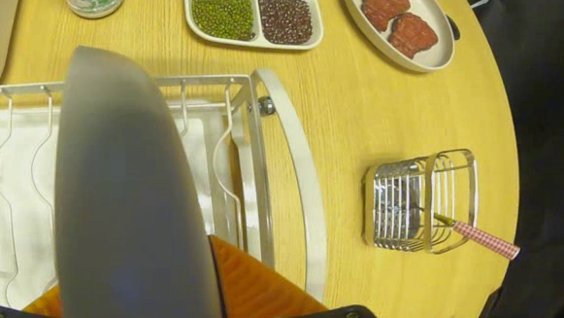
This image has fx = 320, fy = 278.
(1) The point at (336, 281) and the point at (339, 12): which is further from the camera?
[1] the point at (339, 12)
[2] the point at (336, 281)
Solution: [1] the point at (339, 12)
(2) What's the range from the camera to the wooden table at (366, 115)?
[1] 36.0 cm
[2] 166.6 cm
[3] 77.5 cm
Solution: [1] 36.0 cm
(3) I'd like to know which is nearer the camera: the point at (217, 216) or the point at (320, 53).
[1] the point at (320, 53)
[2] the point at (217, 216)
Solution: [2] the point at (217, 216)
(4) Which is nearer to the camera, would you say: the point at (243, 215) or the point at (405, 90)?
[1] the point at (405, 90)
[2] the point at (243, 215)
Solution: [2] the point at (243, 215)
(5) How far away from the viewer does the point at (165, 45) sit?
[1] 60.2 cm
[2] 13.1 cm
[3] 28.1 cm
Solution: [3] 28.1 cm
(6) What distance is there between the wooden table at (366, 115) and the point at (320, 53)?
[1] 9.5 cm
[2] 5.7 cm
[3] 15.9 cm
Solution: [1] 9.5 cm
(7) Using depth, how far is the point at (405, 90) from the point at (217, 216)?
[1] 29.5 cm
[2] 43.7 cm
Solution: [1] 29.5 cm
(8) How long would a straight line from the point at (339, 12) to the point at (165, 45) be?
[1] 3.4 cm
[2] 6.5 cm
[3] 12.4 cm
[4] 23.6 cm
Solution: [4] 23.6 cm
